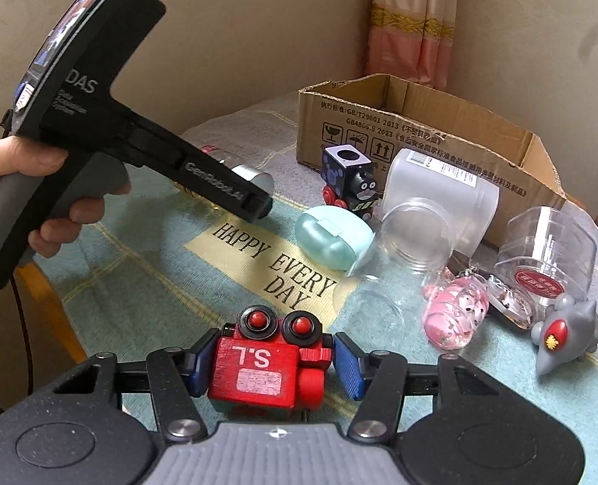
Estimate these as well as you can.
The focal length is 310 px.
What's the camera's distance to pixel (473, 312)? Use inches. 6.4
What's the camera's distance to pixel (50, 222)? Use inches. 5.0
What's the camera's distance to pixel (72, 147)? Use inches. 4.2
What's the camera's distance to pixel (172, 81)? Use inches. 15.0
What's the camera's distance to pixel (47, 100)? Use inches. 3.3
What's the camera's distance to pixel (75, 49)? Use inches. 3.1
